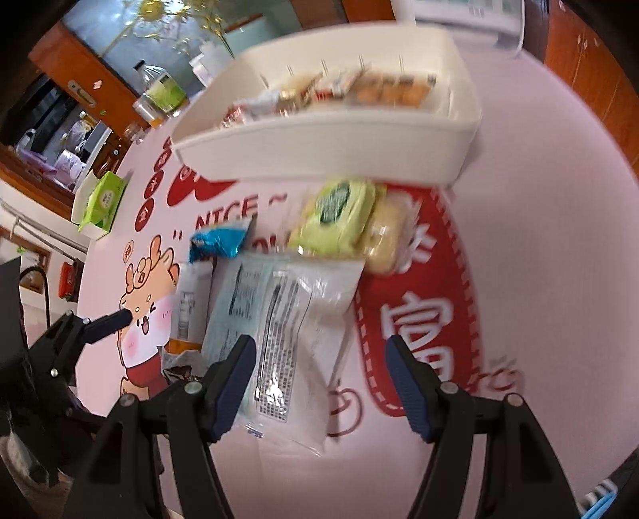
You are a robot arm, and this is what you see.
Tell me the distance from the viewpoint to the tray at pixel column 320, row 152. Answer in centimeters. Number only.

18.5

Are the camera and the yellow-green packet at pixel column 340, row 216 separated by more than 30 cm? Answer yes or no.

no

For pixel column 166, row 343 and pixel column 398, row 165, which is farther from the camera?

pixel column 166, row 343

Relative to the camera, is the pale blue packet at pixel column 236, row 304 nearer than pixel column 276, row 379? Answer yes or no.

no

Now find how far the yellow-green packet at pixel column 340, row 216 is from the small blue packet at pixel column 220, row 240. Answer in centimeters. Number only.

12.2

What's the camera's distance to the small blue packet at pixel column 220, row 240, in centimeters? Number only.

21.5

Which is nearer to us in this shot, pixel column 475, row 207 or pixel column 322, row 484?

pixel column 322, row 484

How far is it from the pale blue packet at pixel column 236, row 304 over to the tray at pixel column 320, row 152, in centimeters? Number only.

14.2

